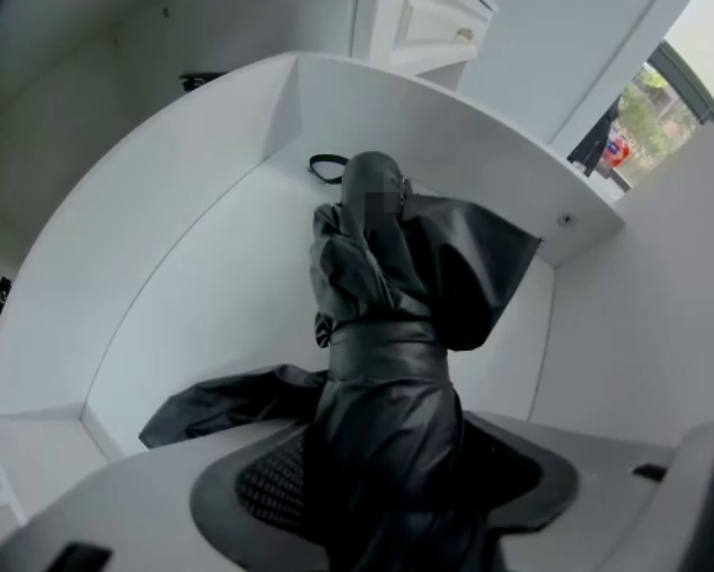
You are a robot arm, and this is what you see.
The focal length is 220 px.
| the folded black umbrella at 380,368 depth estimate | 0.068m. |
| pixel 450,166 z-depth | 0.154m. |
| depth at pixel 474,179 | 0.151m. |
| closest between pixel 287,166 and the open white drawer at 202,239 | The open white drawer at 202,239. |
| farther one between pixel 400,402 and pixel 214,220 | Pixel 214,220. |
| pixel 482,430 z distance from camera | 0.059m. |
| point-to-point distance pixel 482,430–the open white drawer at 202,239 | 0.206m. |
